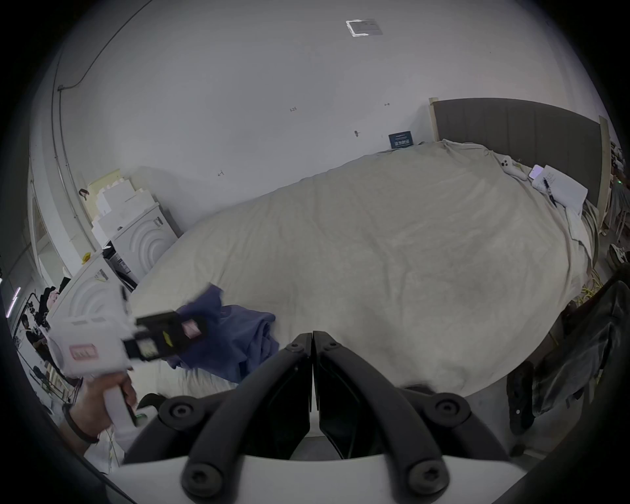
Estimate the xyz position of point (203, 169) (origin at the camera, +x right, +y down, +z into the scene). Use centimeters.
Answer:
(-82.2, -61.5, 113.3)

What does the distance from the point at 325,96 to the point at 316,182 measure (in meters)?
0.628

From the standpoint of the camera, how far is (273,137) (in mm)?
1061

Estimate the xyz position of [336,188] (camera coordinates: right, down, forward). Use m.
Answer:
(0.088, -0.265, 0.741)

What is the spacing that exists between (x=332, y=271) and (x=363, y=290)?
0.271 ft

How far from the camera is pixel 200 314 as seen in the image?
21.4 cm

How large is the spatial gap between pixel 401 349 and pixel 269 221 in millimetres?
614

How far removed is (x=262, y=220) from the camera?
0.727 metres

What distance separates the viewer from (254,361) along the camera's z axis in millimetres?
246

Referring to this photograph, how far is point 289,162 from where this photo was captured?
3.808 feet

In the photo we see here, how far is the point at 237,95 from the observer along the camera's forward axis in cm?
86.4

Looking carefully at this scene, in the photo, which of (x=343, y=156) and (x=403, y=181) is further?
(x=343, y=156)

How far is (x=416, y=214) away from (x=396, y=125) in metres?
1.026

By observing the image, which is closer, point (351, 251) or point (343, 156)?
point (351, 251)

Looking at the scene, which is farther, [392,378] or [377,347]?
[377,347]

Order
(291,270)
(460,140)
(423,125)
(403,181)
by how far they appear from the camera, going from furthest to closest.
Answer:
(423,125)
(460,140)
(403,181)
(291,270)

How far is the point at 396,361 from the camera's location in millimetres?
199

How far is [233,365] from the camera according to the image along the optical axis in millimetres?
231

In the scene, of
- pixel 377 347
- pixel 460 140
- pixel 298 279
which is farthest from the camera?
pixel 460 140

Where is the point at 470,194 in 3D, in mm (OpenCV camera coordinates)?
(448, -167, 398)

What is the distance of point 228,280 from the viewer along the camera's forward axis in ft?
1.537

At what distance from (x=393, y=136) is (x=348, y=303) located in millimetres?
1268

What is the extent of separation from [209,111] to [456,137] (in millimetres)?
1592
